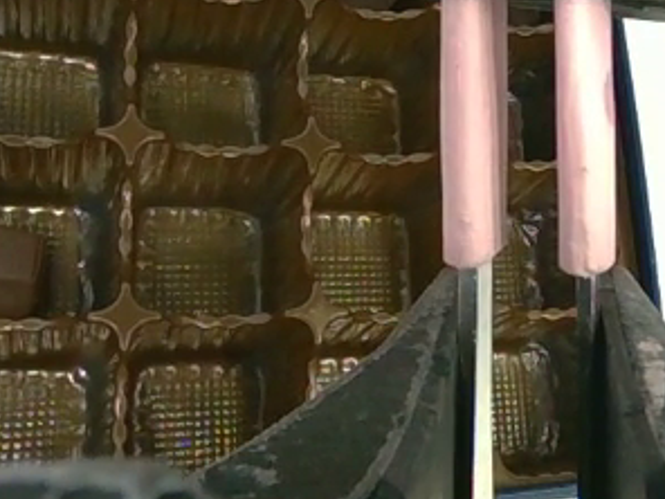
**Please report the distance between the lens and point (535, 109).
[A] 89.8 cm
[B] 16.1 cm
[C] 28.5 cm
[D] 50.6 cm**
[C]

**Need the farther of point (315, 347) and point (394, 221) from the camera.
[A] point (315, 347)
[B] point (394, 221)**
[B]

**Does point (378, 293) sit beyond the 40 cm mark from the camera?
[A] No
[B] Yes**
[A]

**Estimate how far from the lens point (48, 39) is.
[A] 5.3 cm
[B] 9.2 cm
[C] 15.9 cm
[D] 27.5 cm**
[D]

**Along the viewing direction, how far away is point (212, 374)?
[A] 26.4 cm
[B] 13.6 cm
[C] 51.3 cm**
[A]

**What's the depth of point (75, 210) in this frame?
[A] 26.7 cm
[B] 43.2 cm
[C] 69.9 cm**
[A]

